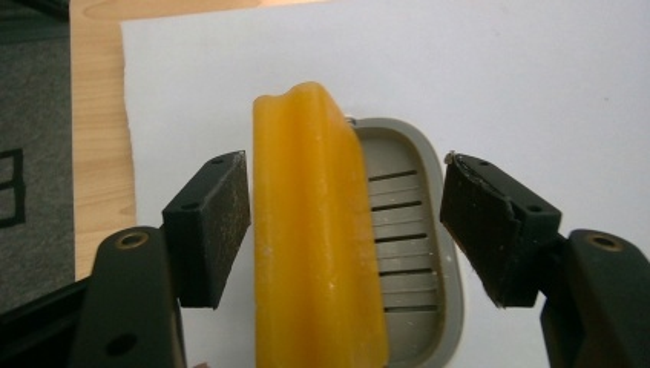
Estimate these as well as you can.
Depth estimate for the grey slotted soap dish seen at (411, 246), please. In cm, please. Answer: approximately 16.6 centimeters
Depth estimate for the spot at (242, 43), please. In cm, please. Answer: approximately 23.9 centimeters
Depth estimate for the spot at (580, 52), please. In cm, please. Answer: approximately 28.4 centimeters
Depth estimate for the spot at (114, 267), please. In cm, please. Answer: approximately 6.4 centimeters
